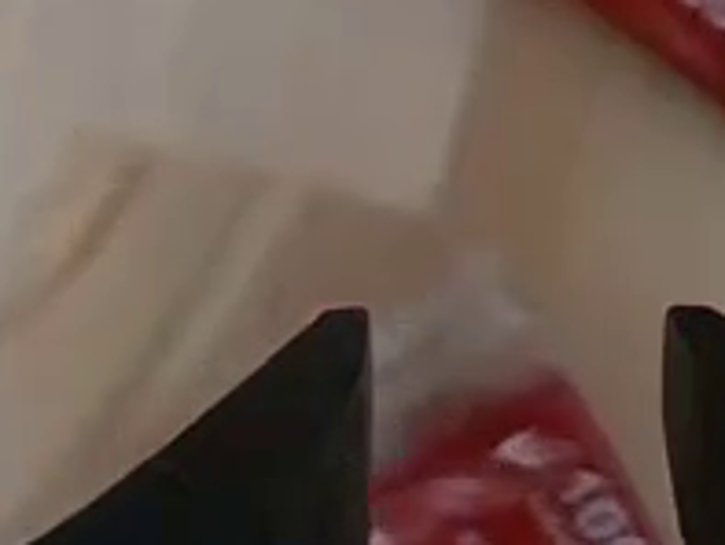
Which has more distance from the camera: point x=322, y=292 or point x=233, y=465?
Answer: Point x=322, y=292
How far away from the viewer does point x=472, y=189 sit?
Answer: 0.127 metres
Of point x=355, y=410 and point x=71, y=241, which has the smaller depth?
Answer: Point x=355, y=410
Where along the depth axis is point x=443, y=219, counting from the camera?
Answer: 0.128 metres
